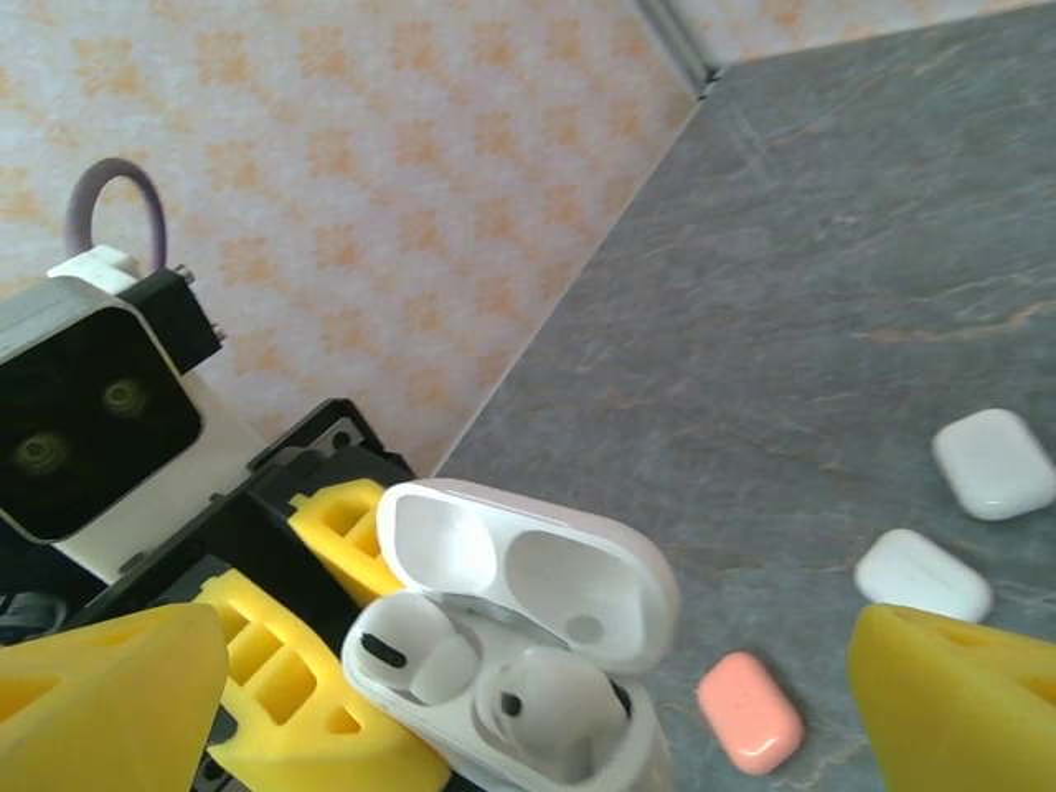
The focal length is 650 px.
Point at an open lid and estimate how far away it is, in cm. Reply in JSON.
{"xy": [528, 568], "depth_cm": 10.3}
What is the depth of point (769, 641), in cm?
38.4
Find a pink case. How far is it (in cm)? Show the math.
Pixel: (748, 710)
Edges: (716, 736), (783, 689)
Span in pixels = sqrt((783 - 716)^2 + (736 - 689)^2) = 82 px
True span ≈ 4.7 cm
Depth = focal length * true span / span in pixels = 650 * 4.7 / 82 = 37.3 cm
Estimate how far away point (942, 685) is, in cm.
7.3
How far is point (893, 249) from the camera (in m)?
0.472
